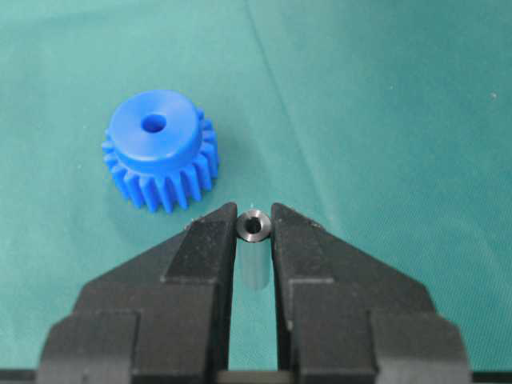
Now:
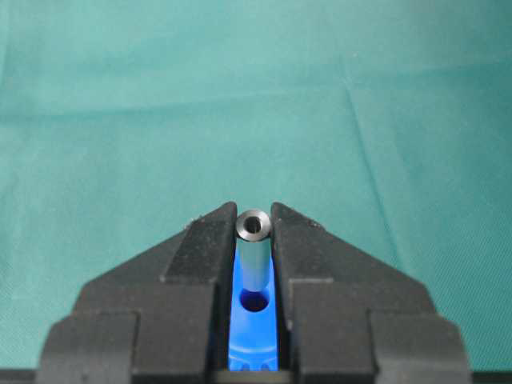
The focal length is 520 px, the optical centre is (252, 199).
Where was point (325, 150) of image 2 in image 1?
[222, 33]
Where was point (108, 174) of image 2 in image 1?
[33, 69]
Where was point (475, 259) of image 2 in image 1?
[348, 102]
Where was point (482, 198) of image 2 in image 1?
[354, 58]
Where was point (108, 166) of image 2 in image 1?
[33, 63]
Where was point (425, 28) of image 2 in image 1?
out of view
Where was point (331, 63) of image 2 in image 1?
out of view
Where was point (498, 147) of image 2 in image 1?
[368, 19]
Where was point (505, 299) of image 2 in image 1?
[372, 128]
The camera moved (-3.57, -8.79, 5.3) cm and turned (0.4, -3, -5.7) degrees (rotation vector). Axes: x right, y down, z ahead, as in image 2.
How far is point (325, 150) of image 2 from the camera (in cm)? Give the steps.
In image 1: (222, 33)
Lens distortion: small
Without the rotation = (222, 33) rotated by (-0.4, 3, 5.7) degrees = (266, 36)
Disparity in y = 36 − 150 = -114 px
Pixels from centre = 36 − 199 = -163 px
Depth = (focal length × move down − pixels from centre × move ahead) / disparity = (520 × (-8.79) − (-163) × 5.3) / (-114) = (-4570.8 − (-863.9)) / (-114) = -3706.9 / (-114) = 32.5 cm
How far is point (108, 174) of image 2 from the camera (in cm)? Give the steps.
In image 1: (33, 69)
Lens distortion: small
Without the rotation = (33, 69) rotated by (-0.4, 3, 5.7) degrees = (78, 56)
Disparity in y = 56 − 174 = -118 px
Pixels from centre = 56 − 199 = -143 px
Depth = (focal length × move down − pixels from centre × move ahead) / disparity = (520 × (-8.79) − (-143) × 5.3) / (-118) = (-4570.8 − (-757.9)) / (-118) = -3812.9 / (-118) = 32.3 cm
